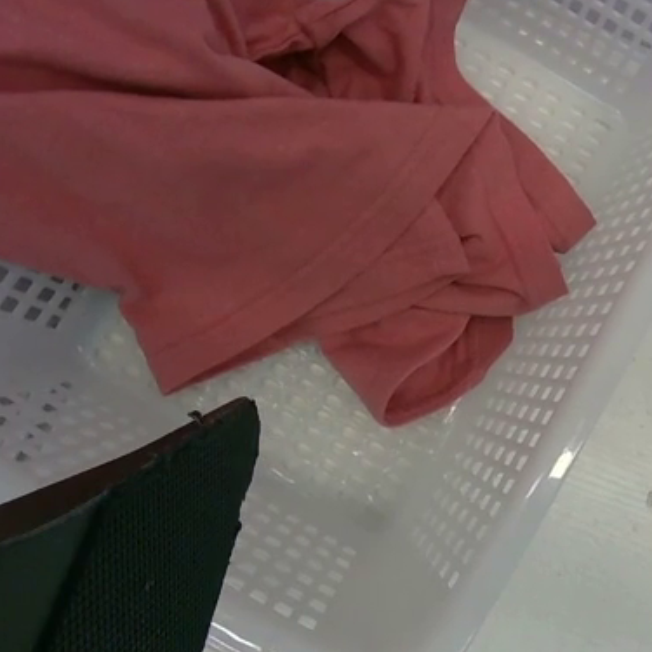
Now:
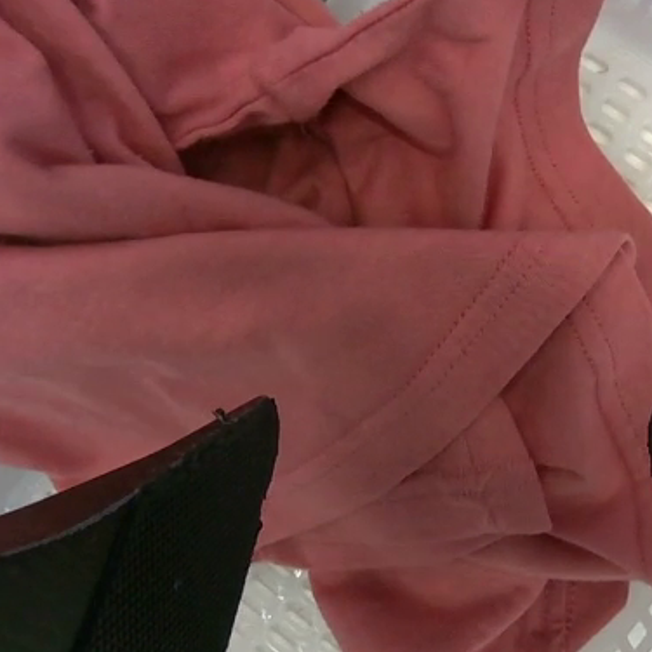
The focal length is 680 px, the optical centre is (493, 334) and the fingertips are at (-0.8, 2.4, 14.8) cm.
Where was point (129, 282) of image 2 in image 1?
[247, 118]
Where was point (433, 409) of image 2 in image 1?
[404, 199]
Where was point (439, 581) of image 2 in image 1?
[404, 326]
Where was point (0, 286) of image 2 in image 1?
[184, 116]
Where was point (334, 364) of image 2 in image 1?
[352, 173]
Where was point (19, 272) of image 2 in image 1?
[194, 109]
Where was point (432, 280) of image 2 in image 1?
[399, 126]
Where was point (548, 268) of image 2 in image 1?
[457, 122]
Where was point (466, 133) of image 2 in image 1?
[407, 57]
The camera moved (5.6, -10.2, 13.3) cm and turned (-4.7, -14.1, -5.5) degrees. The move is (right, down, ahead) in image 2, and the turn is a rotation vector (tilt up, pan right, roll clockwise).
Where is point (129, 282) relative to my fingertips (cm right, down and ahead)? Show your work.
Match in image 1: (247, 118)
Lens distortion: small
With the camera's turn undone = (247, 118) rotated by (4.7, 14.1, 5.5) degrees = (443, 53)
Disparity in x = 443 - 129 = 314 px
Pixels from centre = 443 - 493 = -50 px
Depth = (focal length · move right - pixels from centre · move ahead) / disparity = (680 · 5.6 - (-50) · 13.3) / 314 = (3808 - (-665)) / 314 = 4473 / 314 = 14.2 cm
Right of the camera = (x - centre x) · depth / focal length = (129 - 493) · 14.2 / 680 = -7.6 cm
Down from the camera = (y - centre y) · depth / focal length = (282 - 334) · 14.2 / 680 = -1.1 cm
From the fingertips = (right, down, depth) - fingertips = (-7.6, -1.1, 14.2) - (-0.8, 2.4, 14.8) = (-6.8, -3.5, -0.6) cm
Is that point where the fingertips would close? no
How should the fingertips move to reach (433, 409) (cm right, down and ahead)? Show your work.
Match in image 1: (404, 199)
Lens distortion: small
With the camera's turn undone = (404, 199) rotated by (4.7, 14.1, 5.5) degrees = (588, 140)
Disparity in y = 140 - 409 = -269 px
Pixels from centre = 140 - 334 = -194 px
Depth = (focal length · move down - pixels from centre · move ahead) / disparity = (680 · (-10.2) - (-194) · 13.3) / (-269) = (-6936 - (-2580.2)) / (-269) = -4355.8 / (-269) = 16.2 cm
Right of the camera = (x - centre x) · depth / focal length = (433 - 493) · 16.2 / 680 = -1.4 cm
Down from the camera = (y - centre y) · depth / focal length = (409 - 334) · 16.2 / 680 = 1.8 cm
From the fingertips = (right, down, depth) - fingertips = (-1.4, 1.8, 16.2) - (-0.8, 2.4, 14.8) = (-0.6, -0.6, 1.4) cm
Is that point where the fingertips would close? maybe
